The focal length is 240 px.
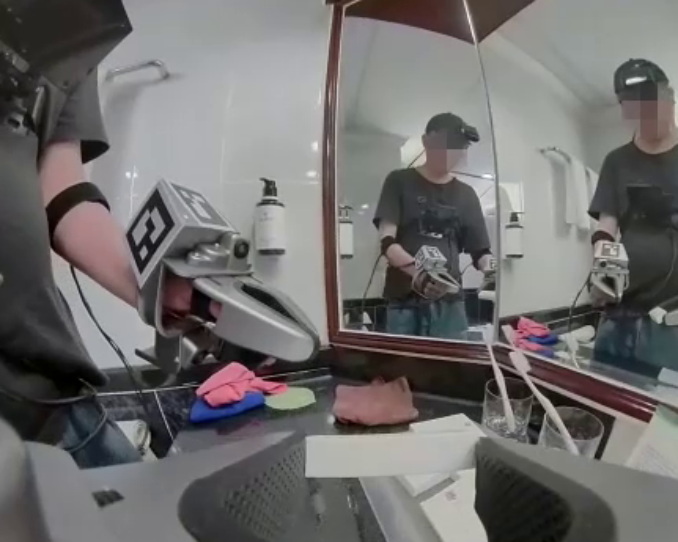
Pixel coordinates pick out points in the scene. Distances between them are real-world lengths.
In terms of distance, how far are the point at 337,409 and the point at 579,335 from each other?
4.424 ft

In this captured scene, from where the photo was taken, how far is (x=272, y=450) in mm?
76

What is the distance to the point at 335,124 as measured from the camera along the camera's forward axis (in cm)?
58.6

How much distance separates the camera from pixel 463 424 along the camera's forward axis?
0.238m

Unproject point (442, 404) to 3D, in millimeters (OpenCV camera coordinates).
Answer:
(202, 267, 392)

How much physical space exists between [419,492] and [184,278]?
29.7 centimetres

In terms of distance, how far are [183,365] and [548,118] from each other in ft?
5.270

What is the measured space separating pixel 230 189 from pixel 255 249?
166mm

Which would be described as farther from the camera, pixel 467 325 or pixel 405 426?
pixel 467 325

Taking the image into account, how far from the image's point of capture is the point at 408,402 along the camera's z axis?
406 millimetres

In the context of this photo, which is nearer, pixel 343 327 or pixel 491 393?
pixel 491 393

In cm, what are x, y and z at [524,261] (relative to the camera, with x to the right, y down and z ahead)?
(71.6, -6.6, 75.6)

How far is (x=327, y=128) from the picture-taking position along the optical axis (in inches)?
23.34

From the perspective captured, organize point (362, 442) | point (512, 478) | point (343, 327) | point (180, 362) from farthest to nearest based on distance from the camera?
point (343, 327) → point (180, 362) → point (362, 442) → point (512, 478)

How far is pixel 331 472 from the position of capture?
87 millimetres

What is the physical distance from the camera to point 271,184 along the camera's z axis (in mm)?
523

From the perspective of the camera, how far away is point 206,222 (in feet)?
0.646

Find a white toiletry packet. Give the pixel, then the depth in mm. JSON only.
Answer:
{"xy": [375, 454], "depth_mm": 86}
